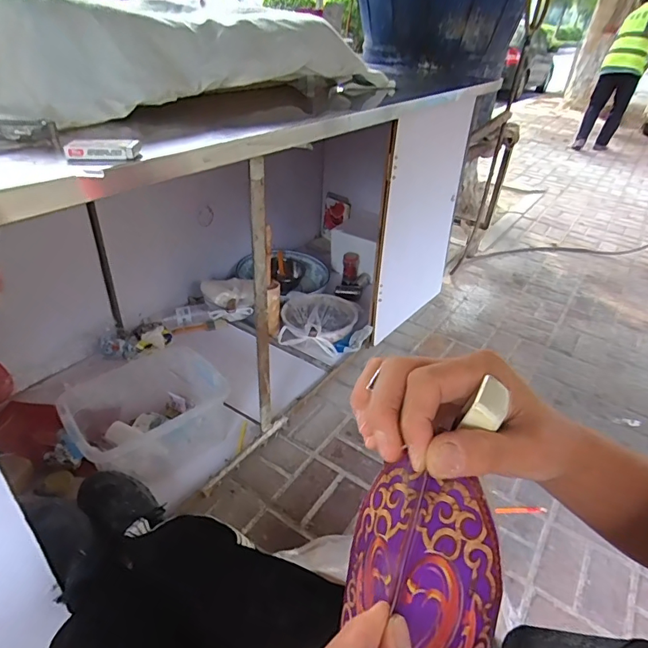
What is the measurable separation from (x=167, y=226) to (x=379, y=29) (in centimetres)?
108.1

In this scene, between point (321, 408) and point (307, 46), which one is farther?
point (321, 408)

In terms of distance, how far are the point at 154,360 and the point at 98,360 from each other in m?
0.22

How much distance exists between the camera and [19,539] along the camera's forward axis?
0.61m

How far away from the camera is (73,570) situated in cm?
72.1

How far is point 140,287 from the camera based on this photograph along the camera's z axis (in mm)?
1399

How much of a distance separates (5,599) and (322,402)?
2.903 feet

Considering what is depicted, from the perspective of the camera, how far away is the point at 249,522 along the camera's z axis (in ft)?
3.60

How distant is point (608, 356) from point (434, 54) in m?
1.27

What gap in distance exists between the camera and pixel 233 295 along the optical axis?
140.5 cm

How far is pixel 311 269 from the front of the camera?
5.634ft

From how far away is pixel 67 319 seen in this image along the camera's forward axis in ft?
4.01

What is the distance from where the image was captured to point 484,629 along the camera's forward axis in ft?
0.70

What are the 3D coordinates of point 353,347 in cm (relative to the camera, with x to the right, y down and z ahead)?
(8.8, 7.1, 136.2)

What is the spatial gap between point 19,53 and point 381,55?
1.32 meters

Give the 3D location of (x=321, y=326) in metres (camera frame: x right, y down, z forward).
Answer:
(-0.006, 0.008, 1.367)

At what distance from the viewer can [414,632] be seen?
200mm

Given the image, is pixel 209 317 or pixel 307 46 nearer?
pixel 307 46

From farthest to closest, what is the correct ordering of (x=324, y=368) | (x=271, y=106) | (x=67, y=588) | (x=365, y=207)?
(x=365, y=207) > (x=324, y=368) > (x=271, y=106) > (x=67, y=588)

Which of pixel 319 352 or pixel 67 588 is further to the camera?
pixel 319 352

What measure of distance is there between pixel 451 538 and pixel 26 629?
76.5 centimetres

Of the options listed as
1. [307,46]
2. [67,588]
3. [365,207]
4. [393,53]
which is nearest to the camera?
[67,588]

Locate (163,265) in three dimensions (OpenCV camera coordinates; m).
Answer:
(-0.507, -0.185, 1.438)
